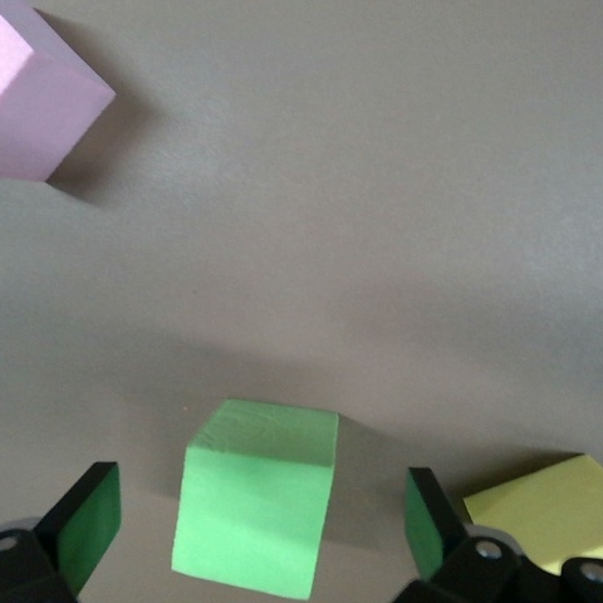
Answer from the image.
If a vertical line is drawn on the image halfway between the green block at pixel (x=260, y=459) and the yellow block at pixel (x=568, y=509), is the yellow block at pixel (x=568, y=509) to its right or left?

right

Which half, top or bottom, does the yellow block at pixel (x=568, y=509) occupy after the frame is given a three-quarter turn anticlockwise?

bottom

